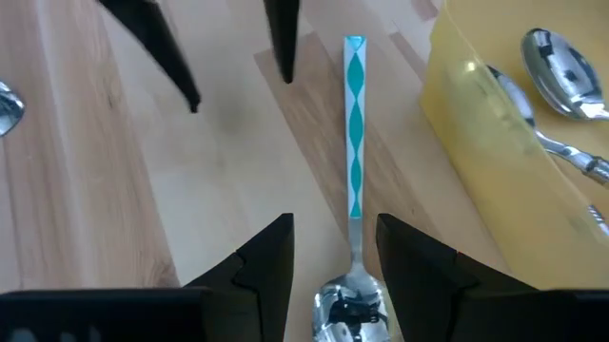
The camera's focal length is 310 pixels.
Tell me how much farther the gripper must advance to line up with the teal-striped handle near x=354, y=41. Measure in cm.
Approx. 11.6 centimeters
Which way should the end effector shift to line up with the spoon near x=561, y=71, left or right?
Right
Find the left/right offset of the teal-striped handle relative to the tips of the gripper. Measure in cm.
Right: 1.9 centimeters
Determine the axial distance between the fingertips and the spoon near x=561, y=71. Measure in cm.
Approx. 8.6 centimeters
